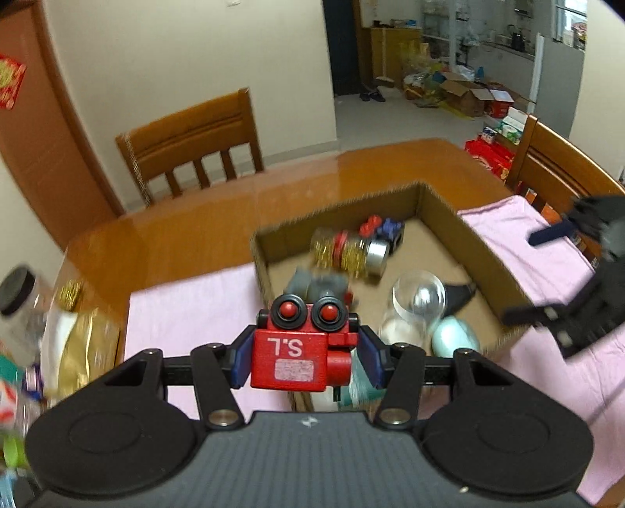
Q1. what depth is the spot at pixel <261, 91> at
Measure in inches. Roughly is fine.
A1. Approximately 66 inches.

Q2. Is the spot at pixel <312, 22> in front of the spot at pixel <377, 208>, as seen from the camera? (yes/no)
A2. no

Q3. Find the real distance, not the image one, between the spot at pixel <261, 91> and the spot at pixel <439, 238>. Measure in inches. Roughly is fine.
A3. About 70 inches apart.

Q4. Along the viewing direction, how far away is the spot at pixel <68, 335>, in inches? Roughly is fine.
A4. It's about 11 inches away.

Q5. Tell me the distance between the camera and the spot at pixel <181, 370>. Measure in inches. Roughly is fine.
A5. It's roughly 4 inches from the lens.

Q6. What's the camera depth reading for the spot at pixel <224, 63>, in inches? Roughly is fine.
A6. About 57 inches.

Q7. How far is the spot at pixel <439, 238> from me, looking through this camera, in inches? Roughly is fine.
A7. Close to 15 inches.

